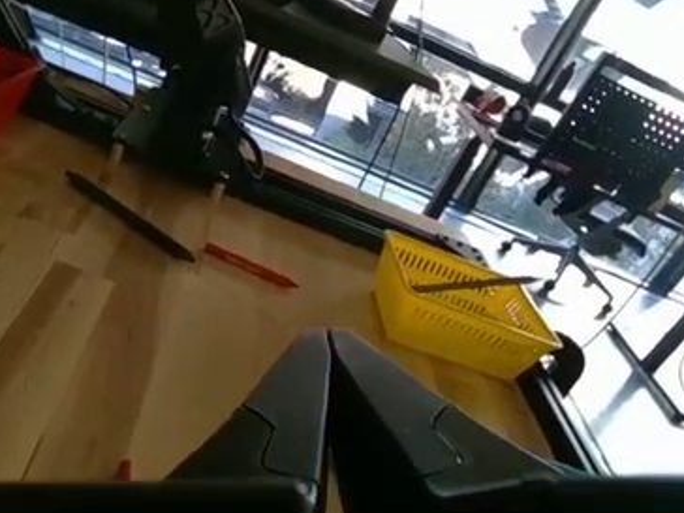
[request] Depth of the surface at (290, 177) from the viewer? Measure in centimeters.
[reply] approx. 69.6cm
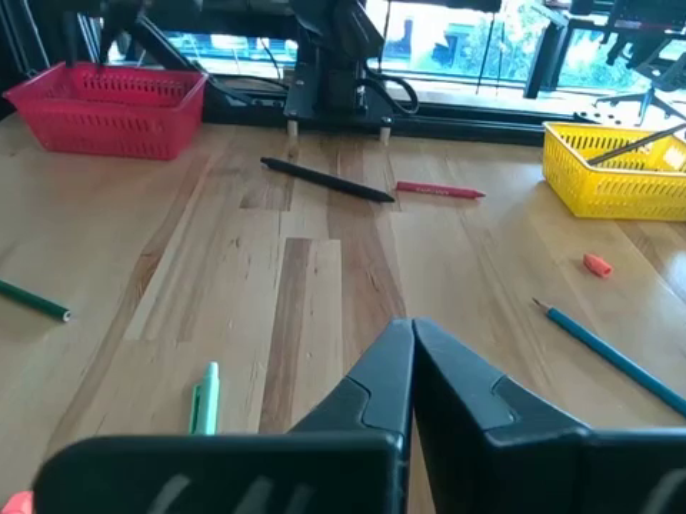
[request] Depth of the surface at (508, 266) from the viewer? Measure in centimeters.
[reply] approx. 36.1cm
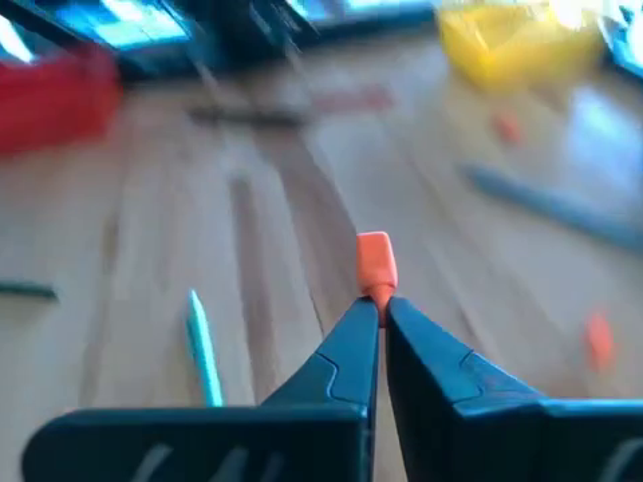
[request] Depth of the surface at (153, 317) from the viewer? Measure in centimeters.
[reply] approx. 28.5cm
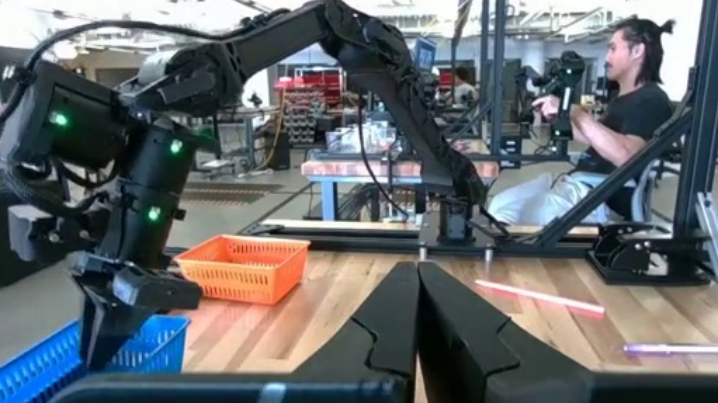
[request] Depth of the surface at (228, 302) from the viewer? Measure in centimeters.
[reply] approx. 61.1cm
